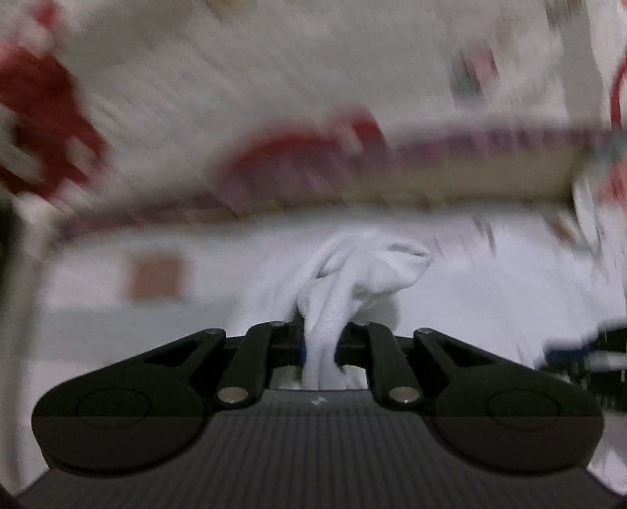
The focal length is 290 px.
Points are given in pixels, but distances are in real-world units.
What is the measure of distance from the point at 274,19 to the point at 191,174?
24.2 centimetres

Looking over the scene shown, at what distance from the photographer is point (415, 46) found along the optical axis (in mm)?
276

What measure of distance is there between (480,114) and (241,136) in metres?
0.314

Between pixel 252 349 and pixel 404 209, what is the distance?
0.346 m

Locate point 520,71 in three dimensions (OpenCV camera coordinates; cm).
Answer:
(27.6, -24.2, 26.4)

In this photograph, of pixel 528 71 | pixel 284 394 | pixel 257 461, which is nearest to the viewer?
pixel 257 461

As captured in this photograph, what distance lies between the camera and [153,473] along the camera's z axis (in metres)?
0.034

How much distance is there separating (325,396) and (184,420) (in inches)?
1.29

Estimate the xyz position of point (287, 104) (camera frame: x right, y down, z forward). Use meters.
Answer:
(-0.034, -0.180, 0.331)

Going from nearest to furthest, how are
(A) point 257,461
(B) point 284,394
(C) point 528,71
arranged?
(A) point 257,461, (B) point 284,394, (C) point 528,71

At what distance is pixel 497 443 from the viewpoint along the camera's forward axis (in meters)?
0.040

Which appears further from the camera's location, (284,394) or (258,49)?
(258,49)

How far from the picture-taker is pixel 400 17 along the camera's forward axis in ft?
0.854

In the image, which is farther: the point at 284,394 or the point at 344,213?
the point at 344,213

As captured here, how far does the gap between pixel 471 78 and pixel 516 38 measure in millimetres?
109

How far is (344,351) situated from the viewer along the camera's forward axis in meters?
0.103

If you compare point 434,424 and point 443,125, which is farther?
point 443,125

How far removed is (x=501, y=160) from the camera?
0.329 meters

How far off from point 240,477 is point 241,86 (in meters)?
0.383

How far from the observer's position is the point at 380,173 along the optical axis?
0.364 metres

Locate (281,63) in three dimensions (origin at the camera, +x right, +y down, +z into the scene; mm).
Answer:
(-41, -229, 304)

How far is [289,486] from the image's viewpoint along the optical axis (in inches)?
1.47

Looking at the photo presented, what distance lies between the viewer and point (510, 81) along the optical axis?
0.903 ft
